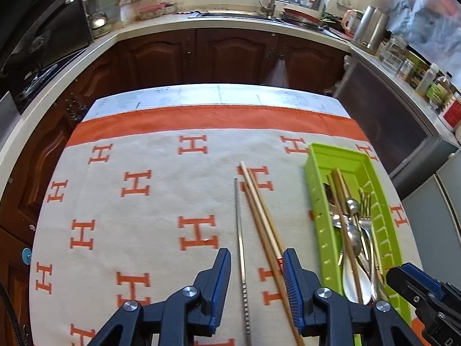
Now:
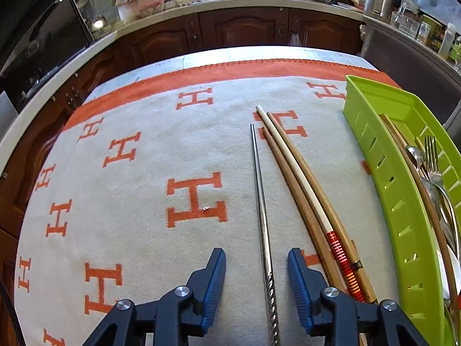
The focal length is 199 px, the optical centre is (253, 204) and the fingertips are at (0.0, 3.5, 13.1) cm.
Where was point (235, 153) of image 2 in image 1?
[224, 201]
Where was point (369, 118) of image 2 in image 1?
[317, 182]
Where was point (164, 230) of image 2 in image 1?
[179, 252]
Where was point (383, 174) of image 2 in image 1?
[319, 223]
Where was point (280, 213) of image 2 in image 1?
[250, 245]
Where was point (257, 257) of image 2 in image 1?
[236, 270]
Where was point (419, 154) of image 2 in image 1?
[355, 205]
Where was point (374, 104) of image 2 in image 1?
[329, 163]
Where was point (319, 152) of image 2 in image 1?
[280, 204]
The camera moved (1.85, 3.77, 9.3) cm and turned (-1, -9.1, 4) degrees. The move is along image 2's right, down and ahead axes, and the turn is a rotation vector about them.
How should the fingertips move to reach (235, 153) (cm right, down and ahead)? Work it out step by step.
Match in image 1: (224, 201)
Lens distortion: small
Without the rotation = (224, 201) rotated by (1, 9.1, -4) degrees = (256, 198)
Shift in y = 198 - 153 = 45 px
Pixels from centre = 198 - 204 = -6 px
Depth = (focal length * move down - pixels from centre * move ahead) / shift = (199 * 3.77 - (-6) * 9.3) / 45 = (750.23 - (-55.8)) / 45 = 806.03 / 45 = 17.9 cm
Right of the camera = (x - centre x) * depth / focal length = (235 - 253) * 17.9 / 199 = -1.6 cm
Down from the camera = (y - centre y) * depth / focal length = (153 - 204) * 17.9 / 199 = -4.6 cm
From the fingertips = (right, down, depth) - fingertips = (-1.6, -4.6, 17.9) - (0.0, 3.5, 13.1) = (-1.6, -8.1, 4.8) cm
If I closed now, would that point be between the fingertips? no
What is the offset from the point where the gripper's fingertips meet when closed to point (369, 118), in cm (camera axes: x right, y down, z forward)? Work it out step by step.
Match in image 1: (317, 182)
Lens distortion: too large to triangulate
Depth by eye ~ 14.3 cm
Right of the camera ~ 10.2 cm
Down from the camera ~ -7.6 cm
From the fingertips = (right, down, depth) - fingertips = (10.2, -7.6, 14.3) - (0.0, 3.5, 13.1) = (10.2, -11.1, 1.2) cm
If I closed now, would that point be between the fingertips? no
